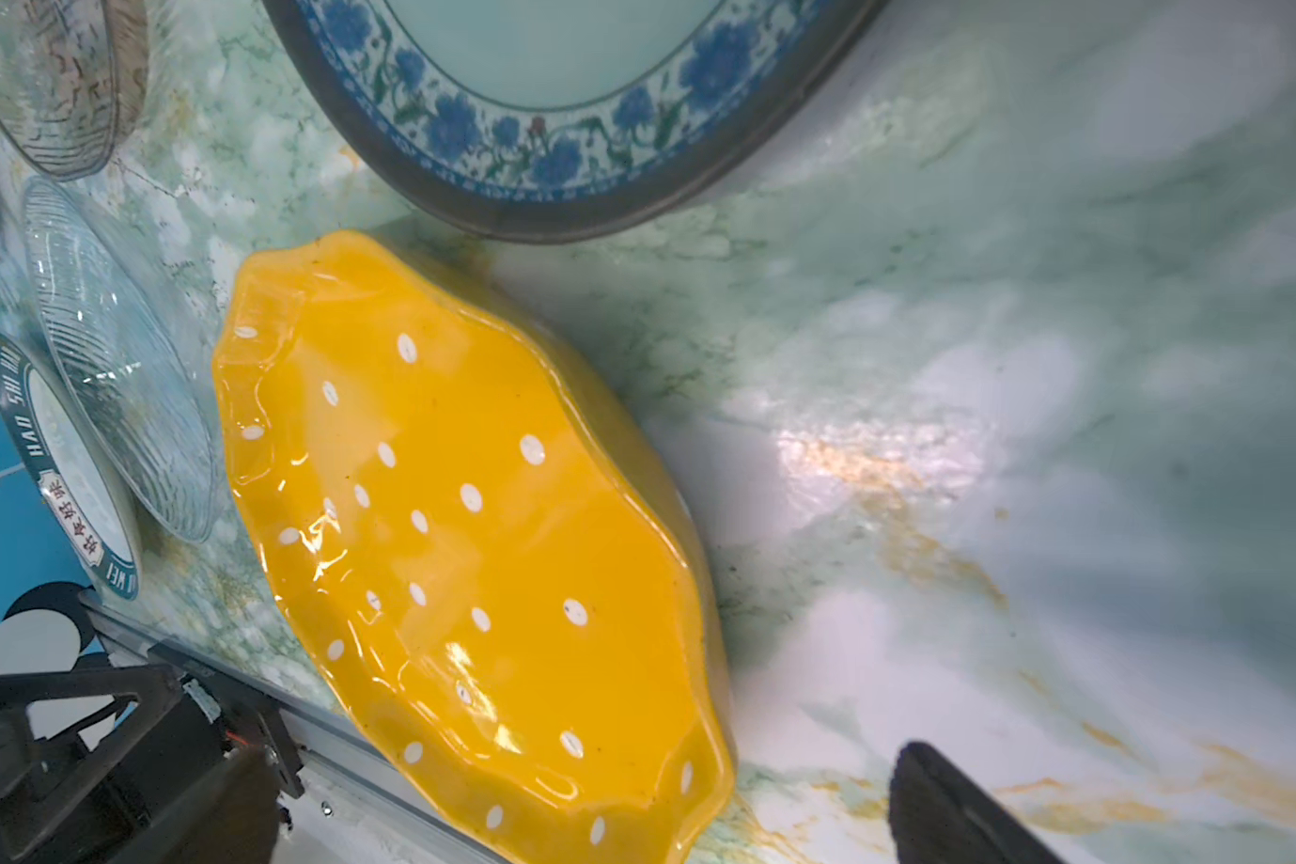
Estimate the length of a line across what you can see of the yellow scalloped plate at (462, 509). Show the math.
Real span ~ 17.4 cm
Opposite edges: (276, 252), (686, 854)
Span in the image = sqrt((686 - 276)**2 + (854 - 252)**2) = 728 px
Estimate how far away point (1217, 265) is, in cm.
8.1
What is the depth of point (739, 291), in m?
0.120
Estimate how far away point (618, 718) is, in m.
0.175
